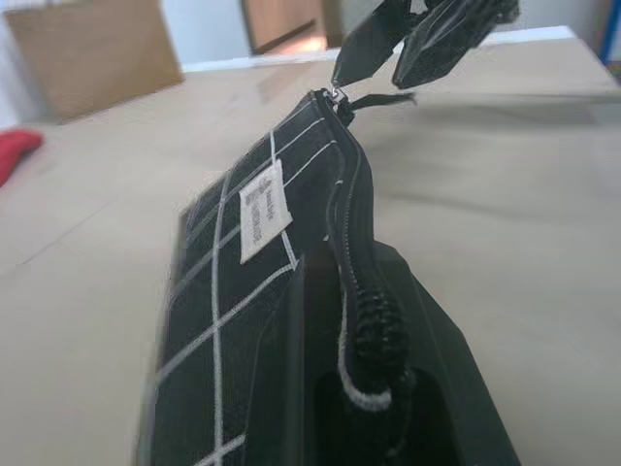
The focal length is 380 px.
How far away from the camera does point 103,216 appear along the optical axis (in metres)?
0.31

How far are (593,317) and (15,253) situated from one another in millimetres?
365

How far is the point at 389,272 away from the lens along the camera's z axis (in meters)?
0.07

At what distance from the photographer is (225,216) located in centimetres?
17.5

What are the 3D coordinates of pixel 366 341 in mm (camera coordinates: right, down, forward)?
(9, 17, 60)

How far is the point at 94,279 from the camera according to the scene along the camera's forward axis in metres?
0.24

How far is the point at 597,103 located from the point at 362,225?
351 mm

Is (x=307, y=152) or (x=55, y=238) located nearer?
(x=307, y=152)

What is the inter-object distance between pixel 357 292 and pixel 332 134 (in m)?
0.09

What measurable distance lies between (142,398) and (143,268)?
10.0 cm

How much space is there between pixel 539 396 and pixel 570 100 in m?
0.31

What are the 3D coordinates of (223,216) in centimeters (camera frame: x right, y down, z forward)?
(-4.1, -0.8, 17.7)

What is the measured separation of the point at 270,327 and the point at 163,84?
68.4cm

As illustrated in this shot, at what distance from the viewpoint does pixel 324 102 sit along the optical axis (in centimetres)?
16.9

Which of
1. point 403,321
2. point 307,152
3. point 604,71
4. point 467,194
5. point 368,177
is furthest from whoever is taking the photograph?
point 604,71

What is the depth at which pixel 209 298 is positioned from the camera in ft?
0.48

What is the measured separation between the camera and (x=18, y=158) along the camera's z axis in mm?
495

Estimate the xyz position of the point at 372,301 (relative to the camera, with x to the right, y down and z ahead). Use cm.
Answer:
(1.0, 1.2, 6.4)

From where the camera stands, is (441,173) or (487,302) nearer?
(487,302)

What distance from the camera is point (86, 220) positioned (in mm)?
311

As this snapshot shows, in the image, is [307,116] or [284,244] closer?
[284,244]

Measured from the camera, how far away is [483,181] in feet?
0.81

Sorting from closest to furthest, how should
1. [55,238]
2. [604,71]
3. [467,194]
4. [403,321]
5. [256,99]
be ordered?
[403,321]
[467,194]
[55,238]
[604,71]
[256,99]
